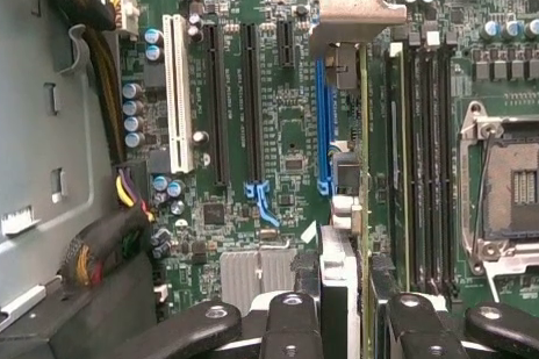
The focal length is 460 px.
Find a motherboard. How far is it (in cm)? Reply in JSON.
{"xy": [494, 167], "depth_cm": 26.6}
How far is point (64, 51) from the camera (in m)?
0.214
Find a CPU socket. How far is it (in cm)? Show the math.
Location: (522, 163)
Endpoints: (520, 116), (525, 268)
Span in pixels = √((525 − 520)² + (268 − 116)²) = 152 px
Actual span ≈ 8.7 cm
Depth = focal length × actual span / span in pixels = 460 × 8.7 / 152 = 26.3 cm
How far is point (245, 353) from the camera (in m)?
0.096
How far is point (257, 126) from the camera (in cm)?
26.0
